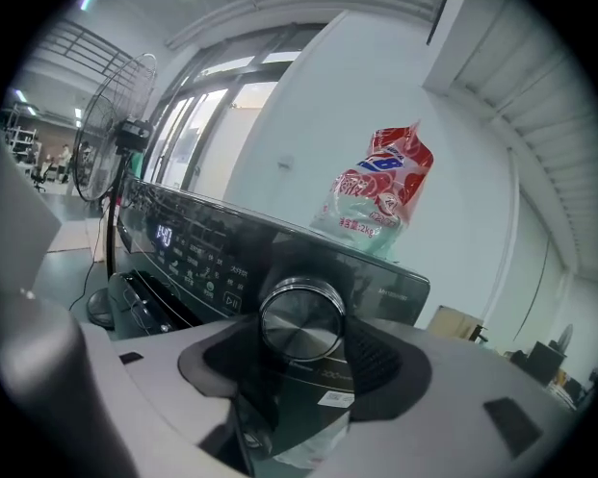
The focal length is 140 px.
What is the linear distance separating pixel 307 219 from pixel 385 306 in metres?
0.831

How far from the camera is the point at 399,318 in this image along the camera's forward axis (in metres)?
0.101

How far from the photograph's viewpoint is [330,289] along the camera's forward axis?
10.1 cm

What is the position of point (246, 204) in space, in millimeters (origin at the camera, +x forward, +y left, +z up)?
(1001, 381, 251)

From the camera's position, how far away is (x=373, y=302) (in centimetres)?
10.5

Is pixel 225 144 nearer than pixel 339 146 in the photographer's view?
No

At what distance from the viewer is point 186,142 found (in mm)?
1609

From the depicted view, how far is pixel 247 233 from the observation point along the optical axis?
0.116 meters

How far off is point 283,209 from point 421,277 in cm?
89.9

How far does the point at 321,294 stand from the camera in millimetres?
91

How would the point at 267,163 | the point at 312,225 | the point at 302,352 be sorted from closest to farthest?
the point at 302,352 → the point at 312,225 → the point at 267,163

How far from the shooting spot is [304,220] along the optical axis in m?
0.920

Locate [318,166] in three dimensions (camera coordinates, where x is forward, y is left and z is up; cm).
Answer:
(89.4, -12.5, 47.4)

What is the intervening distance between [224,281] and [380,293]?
0.133m

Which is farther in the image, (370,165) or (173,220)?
(370,165)

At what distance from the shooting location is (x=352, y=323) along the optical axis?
76 millimetres

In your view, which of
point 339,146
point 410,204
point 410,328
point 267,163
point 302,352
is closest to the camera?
point 410,328

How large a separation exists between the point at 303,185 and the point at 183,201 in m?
0.859

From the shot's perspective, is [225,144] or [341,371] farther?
[225,144]

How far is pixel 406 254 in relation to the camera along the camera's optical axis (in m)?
0.784

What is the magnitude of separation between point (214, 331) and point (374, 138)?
381mm

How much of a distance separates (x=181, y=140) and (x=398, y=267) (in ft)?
9.449

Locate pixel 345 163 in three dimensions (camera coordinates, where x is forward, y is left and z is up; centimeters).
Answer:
(85.9, -29.8, 49.4)
